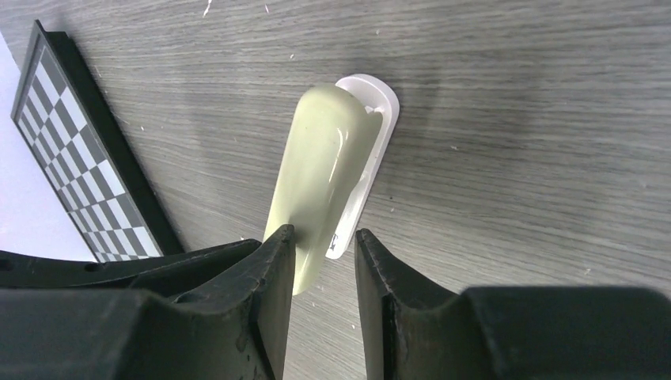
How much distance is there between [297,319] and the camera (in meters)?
0.272

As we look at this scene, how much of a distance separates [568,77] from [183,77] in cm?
21.5

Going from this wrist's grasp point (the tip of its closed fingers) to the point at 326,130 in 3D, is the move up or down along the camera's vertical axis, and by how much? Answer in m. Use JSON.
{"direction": "up", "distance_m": 0.041}

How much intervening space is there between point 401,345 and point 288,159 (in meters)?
0.095

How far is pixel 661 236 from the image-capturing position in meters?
0.107

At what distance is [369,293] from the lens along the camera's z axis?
8.7 centimetres

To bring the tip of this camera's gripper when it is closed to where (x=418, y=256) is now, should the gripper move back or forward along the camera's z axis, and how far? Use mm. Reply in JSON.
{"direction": "forward", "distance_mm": 20}

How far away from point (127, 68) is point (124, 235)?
206 millimetres

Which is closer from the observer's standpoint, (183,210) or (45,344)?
(45,344)

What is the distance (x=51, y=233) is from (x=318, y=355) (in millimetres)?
551

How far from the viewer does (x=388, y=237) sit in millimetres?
177

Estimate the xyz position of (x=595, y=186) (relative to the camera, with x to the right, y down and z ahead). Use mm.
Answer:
(87, -3, 112)

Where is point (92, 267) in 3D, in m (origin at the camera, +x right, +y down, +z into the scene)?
(-0.115, 0.035, 0.162)

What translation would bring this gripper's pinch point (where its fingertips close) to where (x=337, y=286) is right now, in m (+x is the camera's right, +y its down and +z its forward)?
(0.007, 0.041, 0.072)

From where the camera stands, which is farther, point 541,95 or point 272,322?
point 541,95

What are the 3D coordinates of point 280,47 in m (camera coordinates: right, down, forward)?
(-0.025, -0.072, 0.166)

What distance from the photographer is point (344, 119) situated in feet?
0.383

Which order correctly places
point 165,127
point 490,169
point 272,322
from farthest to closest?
point 165,127
point 490,169
point 272,322

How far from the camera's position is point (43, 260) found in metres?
0.155

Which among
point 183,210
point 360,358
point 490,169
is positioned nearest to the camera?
point 490,169

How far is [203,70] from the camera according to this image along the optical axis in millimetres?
211

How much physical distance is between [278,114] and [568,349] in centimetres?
17.4

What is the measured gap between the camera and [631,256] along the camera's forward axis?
0.114 metres

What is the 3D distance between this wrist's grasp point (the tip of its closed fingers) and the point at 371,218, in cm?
3.8

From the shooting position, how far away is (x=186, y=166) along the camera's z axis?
10.88 inches

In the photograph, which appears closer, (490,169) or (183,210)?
(490,169)

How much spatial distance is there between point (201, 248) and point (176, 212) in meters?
0.041
